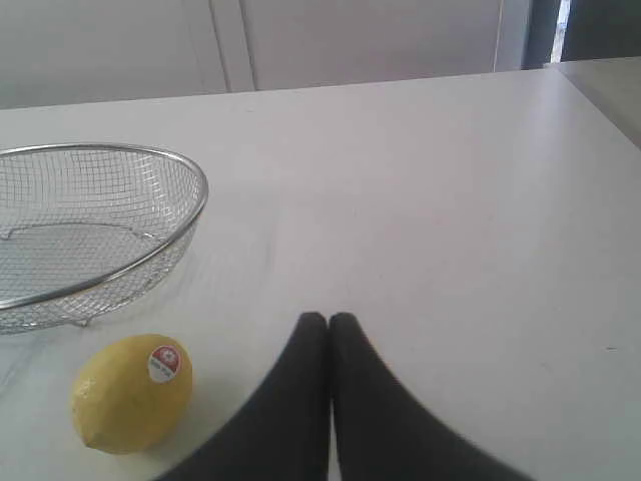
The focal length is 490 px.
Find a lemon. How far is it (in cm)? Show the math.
Location: (133, 392)
Endpoints: (72, 394), (191, 394)
Size in pixels = 191 − 72 = 119 px
Real size ≈ 6.0 cm
Depth = focal length × real size / size in pixels = 490 × 6.0 / 119 = 24.7 cm
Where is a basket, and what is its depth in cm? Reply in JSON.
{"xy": [197, 195], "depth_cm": 37.0}
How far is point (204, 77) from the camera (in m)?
1.061
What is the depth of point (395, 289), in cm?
36.1
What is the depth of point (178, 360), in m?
0.270
